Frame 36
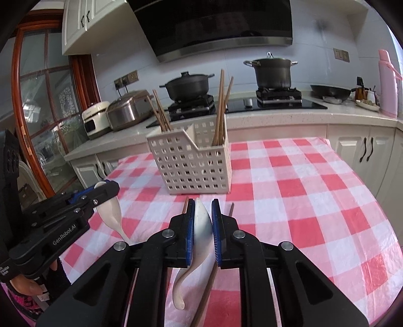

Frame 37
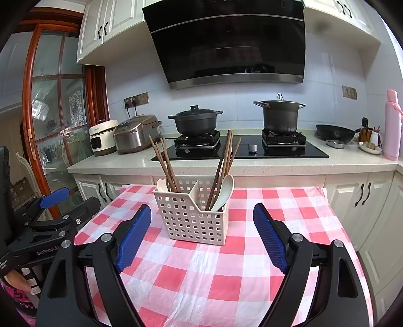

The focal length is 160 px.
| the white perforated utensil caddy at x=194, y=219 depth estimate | 31.0 centimetres |
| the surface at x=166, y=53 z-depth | 75.3 centimetres |
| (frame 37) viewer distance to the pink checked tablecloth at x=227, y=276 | 24.6 centimetres |
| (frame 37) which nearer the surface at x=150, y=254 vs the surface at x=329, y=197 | the surface at x=150, y=254 |
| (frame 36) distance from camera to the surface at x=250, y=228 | 23.1 centimetres |
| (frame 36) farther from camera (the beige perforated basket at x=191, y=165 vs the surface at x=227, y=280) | the beige perforated basket at x=191, y=165 |
